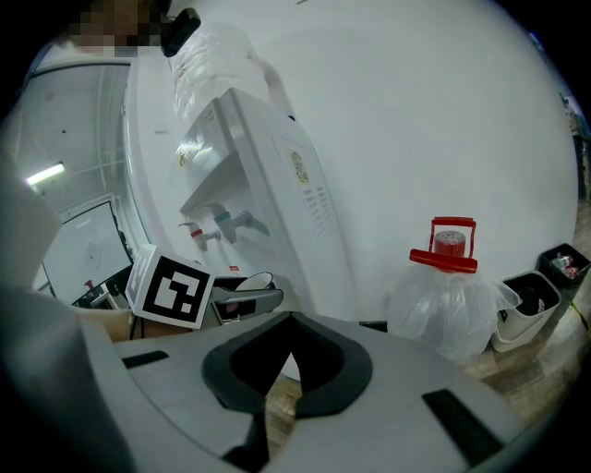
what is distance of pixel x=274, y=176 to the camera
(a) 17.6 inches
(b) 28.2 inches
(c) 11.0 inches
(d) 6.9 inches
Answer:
(d) 6.9 inches
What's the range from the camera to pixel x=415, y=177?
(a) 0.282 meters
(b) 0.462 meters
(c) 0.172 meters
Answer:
(a) 0.282 meters
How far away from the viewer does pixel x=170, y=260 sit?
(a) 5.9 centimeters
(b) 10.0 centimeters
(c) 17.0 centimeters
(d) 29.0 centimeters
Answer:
(b) 10.0 centimeters
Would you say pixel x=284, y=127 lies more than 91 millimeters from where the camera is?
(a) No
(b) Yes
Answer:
(b) Yes
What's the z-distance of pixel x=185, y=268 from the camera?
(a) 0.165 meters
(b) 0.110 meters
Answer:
(b) 0.110 meters
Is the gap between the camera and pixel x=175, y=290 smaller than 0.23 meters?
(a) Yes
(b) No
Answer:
(a) Yes
